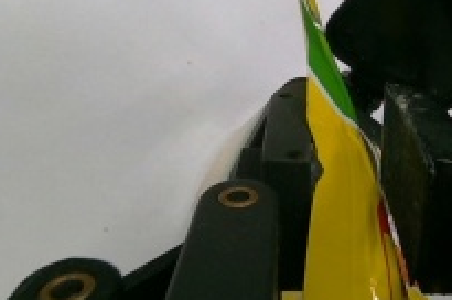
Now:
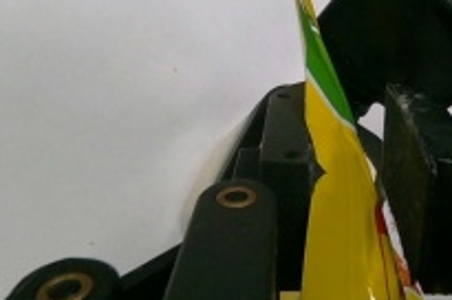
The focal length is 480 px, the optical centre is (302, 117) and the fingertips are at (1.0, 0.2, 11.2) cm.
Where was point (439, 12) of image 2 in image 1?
[450, 9]
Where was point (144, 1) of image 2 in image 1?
out of view
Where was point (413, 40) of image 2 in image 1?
[427, 36]
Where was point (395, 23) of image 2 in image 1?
[411, 18]
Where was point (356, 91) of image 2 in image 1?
[373, 87]
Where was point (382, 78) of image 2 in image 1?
[390, 76]
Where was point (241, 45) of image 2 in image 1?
[253, 40]
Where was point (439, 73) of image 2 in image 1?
[450, 70]
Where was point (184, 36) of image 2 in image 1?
[197, 30]
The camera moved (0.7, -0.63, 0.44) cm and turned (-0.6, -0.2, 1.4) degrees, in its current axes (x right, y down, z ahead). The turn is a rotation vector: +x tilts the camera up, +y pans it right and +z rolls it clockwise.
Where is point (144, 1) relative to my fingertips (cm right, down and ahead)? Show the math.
Match in image 1: out of view, so can't triangulate
Estimated depth ~ 29.6 cm
Right of the camera = (x - centre x) * depth / focal length = (144 - 302) * 29.6 / 480 = -9.7 cm
Down from the camera = (y - centre y) * depth / focal length = (1 - 117) * 29.6 / 480 = -7.2 cm
Offset = (right, down, depth) - fingertips = (-9.7, -7.2, 29.6) - (1.0, 0.2, 11.2) = (-10.7, -7.4, 18.4) cm
Between the fingers? no
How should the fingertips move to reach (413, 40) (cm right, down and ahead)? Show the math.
Match in image 1: (427, 36)
Lens distortion: small
With the camera's turn undone = (427, 36) rotated by (0.6, 0.2, -1.4) degrees = (427, 28)
Parallax in x = 427 - 413 = 14 px
Pixels from centre = 427 - 302 = 125 px
Depth = (focal length * move right - pixels from centre * move ahead) / parallax = (480 * 0.7 - 125 * 0.44) / 14 = (336 - 55) / 14 = 281 / 14 = 20.1 cm
Right of the camera = (x - centre x) * depth / focal length = (413 - 302) * 20.1 / 480 = 4.6 cm
Down from the camera = (y - centre y) * depth / focal length = (40 - 117) * 20.1 / 480 = -3.2 cm
Offset = (right, down, depth) - fingertips = (4.6, -3.2, 20.1) - (1.0, 0.2, 11.2) = (3.6, -3.4, 8.9) cm
Between the fingers? no
